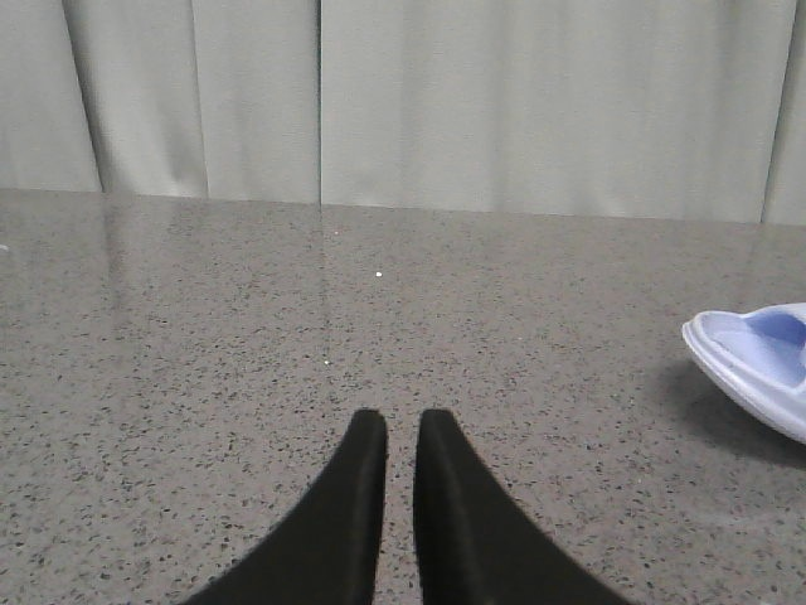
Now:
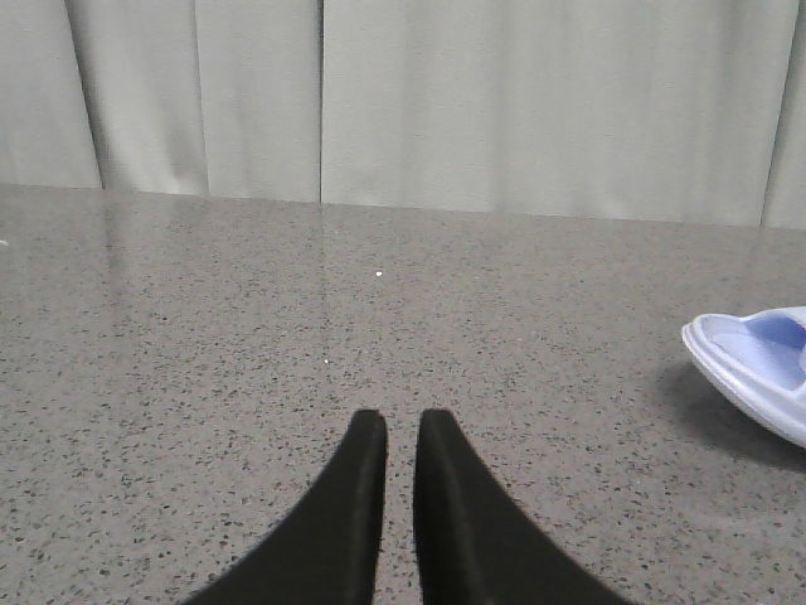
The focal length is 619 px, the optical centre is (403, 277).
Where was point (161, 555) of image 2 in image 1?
[162, 558]
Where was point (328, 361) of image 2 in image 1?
[328, 362]
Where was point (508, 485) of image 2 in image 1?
[509, 485]
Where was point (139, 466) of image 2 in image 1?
[139, 470]
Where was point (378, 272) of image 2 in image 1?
[378, 273]
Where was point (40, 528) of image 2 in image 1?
[41, 533]
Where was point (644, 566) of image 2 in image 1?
[645, 565]
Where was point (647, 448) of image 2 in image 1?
[649, 446]
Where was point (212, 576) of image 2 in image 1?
[212, 579]
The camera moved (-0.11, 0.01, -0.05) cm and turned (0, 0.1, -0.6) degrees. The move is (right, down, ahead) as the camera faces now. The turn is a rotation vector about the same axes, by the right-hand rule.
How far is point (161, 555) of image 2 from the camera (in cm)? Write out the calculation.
Same point in image 1: (162, 558)
Lens distortion: small
Corrected for the turn = (162, 558) rotated by (0, -0.1, 0.6) degrees = (158, 556)
Disparity in x = 158 − 161 = -3 px, too small to triangulate
Depth ≈ 21.2 cm
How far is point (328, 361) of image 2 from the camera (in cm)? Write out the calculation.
Same point in image 1: (328, 362)
Lens distortion: small
Corrected for the turn = (328, 362) rotated by (0, -0.1, 0.6) degrees = (326, 361)
Disparity in x = 326 − 328 = -2 px, too small to triangulate
Depth ≈ 33.9 cm
